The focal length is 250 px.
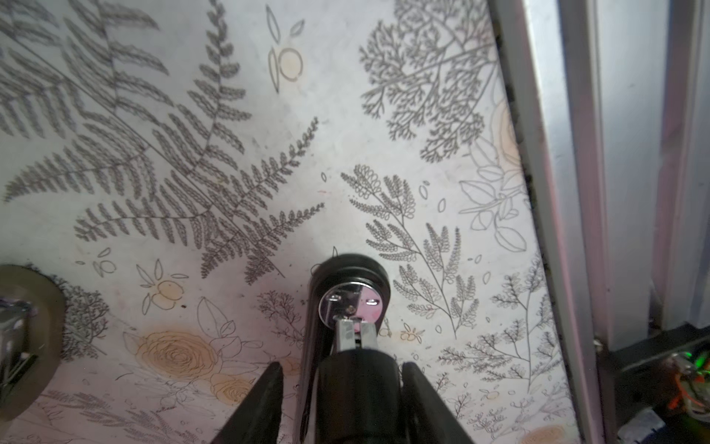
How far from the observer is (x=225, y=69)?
74 millimetres

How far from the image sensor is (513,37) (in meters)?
0.08

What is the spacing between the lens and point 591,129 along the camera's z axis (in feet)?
0.30

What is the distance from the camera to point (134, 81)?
74 millimetres

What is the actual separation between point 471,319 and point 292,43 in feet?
0.47

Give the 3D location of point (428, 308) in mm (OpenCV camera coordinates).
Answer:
(43, 37, 129)

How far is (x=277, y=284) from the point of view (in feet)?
0.37

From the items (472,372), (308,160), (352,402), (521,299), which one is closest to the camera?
(352,402)

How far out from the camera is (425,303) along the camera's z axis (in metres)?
0.13

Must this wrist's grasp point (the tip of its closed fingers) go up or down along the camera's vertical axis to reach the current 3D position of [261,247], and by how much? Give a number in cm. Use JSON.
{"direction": "up", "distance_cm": 4.5}

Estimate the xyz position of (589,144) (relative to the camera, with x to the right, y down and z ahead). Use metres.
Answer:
(0.093, -0.031, 0.095)

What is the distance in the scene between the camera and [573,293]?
0.13 meters

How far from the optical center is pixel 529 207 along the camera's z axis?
0.10 meters

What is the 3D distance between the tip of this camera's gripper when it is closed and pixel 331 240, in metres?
0.05

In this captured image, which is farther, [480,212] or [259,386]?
[480,212]

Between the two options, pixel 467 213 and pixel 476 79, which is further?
pixel 467 213

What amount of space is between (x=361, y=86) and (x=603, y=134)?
9.2 centimetres

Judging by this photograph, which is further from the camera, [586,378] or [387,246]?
[586,378]

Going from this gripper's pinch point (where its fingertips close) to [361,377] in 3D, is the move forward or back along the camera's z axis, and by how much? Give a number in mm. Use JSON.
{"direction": "back", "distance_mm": 25}

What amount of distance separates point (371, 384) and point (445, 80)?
0.294 ft

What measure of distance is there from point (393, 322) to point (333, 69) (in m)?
0.11

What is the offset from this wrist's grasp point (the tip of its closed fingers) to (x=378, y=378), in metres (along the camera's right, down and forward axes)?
(0.010, -0.012, -0.024)

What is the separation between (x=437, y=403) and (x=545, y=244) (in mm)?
91

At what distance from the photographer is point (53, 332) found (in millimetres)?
112

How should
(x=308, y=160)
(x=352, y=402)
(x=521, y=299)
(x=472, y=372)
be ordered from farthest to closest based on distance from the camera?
(x=472, y=372) > (x=521, y=299) > (x=308, y=160) > (x=352, y=402)

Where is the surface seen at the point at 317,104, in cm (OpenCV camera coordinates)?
(-0.9, -3.9, 8.1)
